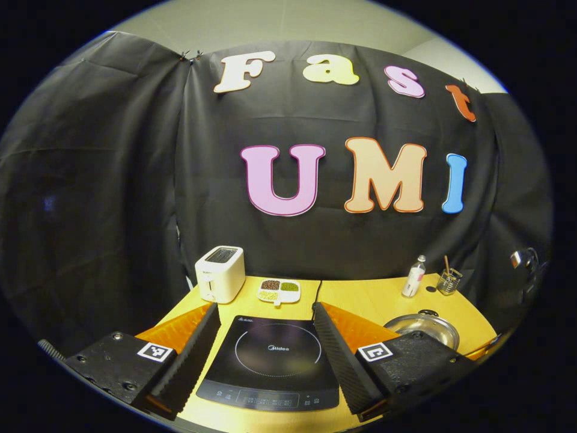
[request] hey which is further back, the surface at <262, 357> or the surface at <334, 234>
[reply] When the surface at <262, 357> and the surface at <334, 234> are compared by camera distance, the farther is the surface at <334, 234>.
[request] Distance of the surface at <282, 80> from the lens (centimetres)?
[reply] In this image, the depth of the surface at <282, 80> is roughly 66.9 cm.
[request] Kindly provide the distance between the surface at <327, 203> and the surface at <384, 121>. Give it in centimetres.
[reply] distance from the surface at <327, 203> to the surface at <384, 121> is roughly 49.7 cm
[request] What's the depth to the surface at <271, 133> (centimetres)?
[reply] The depth of the surface at <271, 133> is 71.7 cm.
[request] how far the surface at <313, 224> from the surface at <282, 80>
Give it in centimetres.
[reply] The vector from the surface at <313, 224> to the surface at <282, 80> has a length of 75.0 cm.
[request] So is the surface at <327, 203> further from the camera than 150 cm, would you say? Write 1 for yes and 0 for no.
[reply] 0
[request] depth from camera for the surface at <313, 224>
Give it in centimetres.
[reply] The image puts the surface at <313, 224> at a depth of 76.2 cm.
